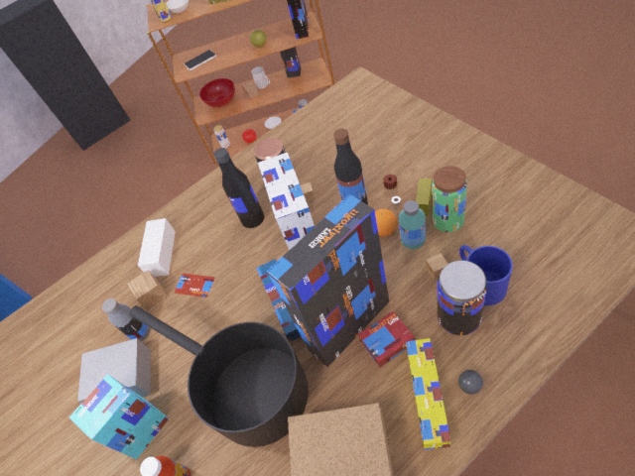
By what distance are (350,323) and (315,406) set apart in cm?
16.8

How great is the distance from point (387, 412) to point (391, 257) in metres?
0.334

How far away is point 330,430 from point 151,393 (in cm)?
41.4

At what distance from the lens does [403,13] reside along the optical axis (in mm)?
3276

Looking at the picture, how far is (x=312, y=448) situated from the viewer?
80.0 centimetres

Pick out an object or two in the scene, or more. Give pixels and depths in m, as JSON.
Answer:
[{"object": "card", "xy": [194, 285], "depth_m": 1.147}, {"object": "block", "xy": [157, 247], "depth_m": 1.162}]

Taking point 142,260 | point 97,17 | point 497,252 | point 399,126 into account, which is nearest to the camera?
point 497,252

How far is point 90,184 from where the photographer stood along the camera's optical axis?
113.59 inches

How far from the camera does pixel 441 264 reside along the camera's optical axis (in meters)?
1.017

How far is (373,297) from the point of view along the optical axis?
37.59 inches

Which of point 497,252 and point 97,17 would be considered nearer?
point 497,252

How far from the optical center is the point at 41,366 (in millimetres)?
1101

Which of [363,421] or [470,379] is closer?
[363,421]

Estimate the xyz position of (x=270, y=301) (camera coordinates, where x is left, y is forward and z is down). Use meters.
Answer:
(0.103, 1.083, 0.140)

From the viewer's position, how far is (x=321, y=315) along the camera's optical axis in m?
0.838

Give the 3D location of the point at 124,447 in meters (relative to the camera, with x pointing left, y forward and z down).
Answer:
(0.348, 0.895, 0.379)

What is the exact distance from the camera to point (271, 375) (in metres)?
0.981

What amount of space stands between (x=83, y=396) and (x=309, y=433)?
18.46 inches
